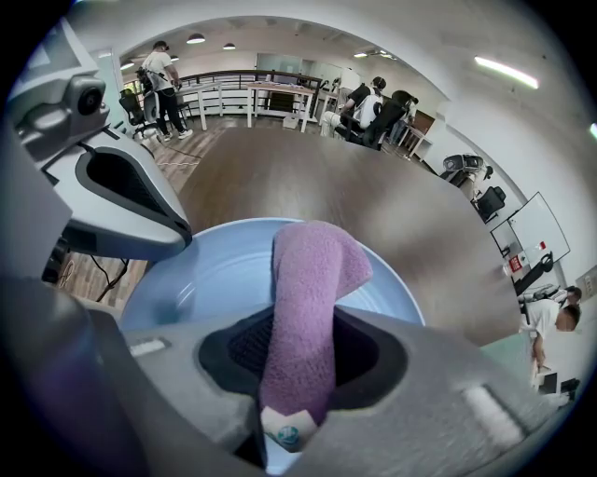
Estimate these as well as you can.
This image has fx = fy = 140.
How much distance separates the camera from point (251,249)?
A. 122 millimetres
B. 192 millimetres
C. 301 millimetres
A
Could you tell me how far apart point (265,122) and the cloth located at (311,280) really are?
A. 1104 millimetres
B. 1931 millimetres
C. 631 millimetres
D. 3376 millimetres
D
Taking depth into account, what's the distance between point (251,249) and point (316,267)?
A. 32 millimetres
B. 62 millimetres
B
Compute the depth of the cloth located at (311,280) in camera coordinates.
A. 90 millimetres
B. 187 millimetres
A
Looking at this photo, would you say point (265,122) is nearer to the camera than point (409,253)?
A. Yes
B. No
B
